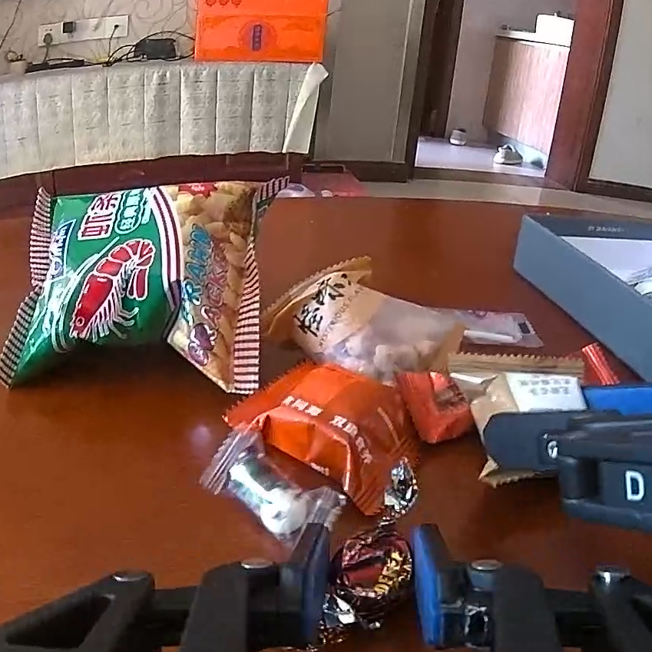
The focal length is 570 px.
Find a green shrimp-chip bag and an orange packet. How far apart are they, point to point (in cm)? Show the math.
Green shrimp-chip bag: pixel (132, 267), depth ≈ 21.5 cm
Orange packet: pixel (332, 419), depth ≈ 20.0 cm
Gap in the image plane ≈ 10.4 cm
Depth gap = 21.5 − 20.0 = 1.5 cm
Straight-line distance = √(gap in the image plane² + depth gap²) = √(10.4² + 1.5²) = 10.5 cm
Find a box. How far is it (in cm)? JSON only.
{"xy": [259, 0], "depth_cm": 136.8}
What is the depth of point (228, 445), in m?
0.20
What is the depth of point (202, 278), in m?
0.22
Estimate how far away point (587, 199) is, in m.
2.56
